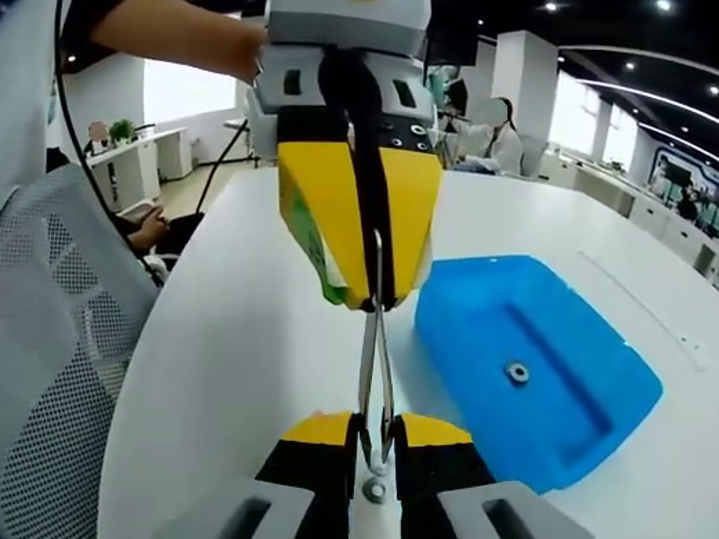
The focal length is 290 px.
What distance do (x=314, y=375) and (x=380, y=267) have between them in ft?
0.397

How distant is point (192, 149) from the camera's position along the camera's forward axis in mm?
3645

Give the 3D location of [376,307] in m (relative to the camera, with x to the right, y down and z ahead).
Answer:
(0.005, 0.011, 0.086)

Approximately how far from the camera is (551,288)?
0.204 m

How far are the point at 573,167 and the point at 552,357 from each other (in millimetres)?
3132

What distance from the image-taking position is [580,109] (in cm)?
349.9

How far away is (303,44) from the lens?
115 mm

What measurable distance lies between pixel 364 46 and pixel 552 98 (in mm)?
4622

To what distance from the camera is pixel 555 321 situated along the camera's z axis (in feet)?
0.645

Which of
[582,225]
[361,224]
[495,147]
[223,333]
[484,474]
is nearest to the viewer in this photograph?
[484,474]

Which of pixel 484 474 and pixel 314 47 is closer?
pixel 484 474

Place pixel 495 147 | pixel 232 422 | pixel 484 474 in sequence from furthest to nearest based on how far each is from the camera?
pixel 495 147 > pixel 232 422 > pixel 484 474

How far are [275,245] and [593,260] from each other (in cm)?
46.6

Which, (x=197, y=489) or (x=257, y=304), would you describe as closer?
(x=197, y=489)

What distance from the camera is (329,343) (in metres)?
0.204

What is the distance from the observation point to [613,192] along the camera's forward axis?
6.964 ft

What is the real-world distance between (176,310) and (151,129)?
181.13 inches

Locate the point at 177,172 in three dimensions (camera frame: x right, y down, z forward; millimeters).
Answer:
(-2485, -1342, 3266)

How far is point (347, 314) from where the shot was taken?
0.232m

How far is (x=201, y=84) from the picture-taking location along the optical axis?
3181mm

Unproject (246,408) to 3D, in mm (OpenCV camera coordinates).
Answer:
(-68, 82, 151)

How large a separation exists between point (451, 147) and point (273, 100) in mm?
2401

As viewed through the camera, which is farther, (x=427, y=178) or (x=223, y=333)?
(x=223, y=333)
